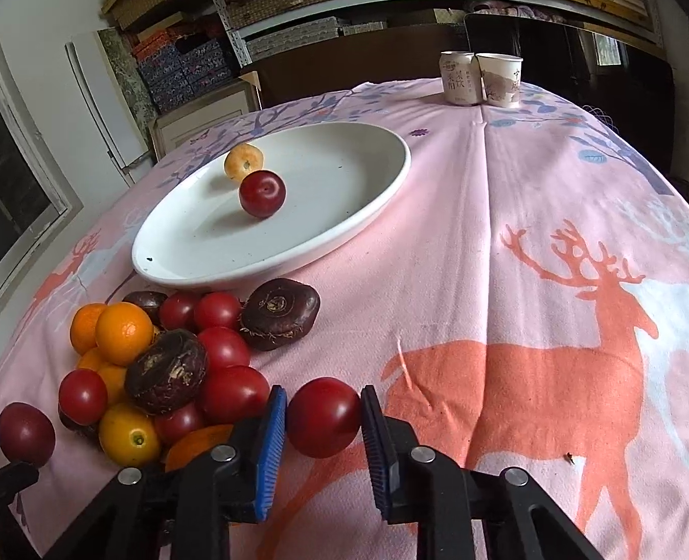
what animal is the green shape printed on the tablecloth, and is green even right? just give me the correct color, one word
Orange
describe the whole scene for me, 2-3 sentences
A two-finger gripper is at a table covered with a pink cloth printed with deer and branches, with a round red item between its fingers. A pile of mixed red, orange and dark brown produce sits to the left, and a white dish behind it holds two round items. Shelves with stacked goods and a pale door or cabinet are in the background.
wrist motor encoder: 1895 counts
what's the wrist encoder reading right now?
1895 counts
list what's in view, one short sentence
A gripper, red and orange round produce, dark brown wrinkled caps, a white oval dish, two cups or cans, and a pink printed tablecloth.
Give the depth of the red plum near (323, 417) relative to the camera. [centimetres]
Roughly 10.5 centimeters
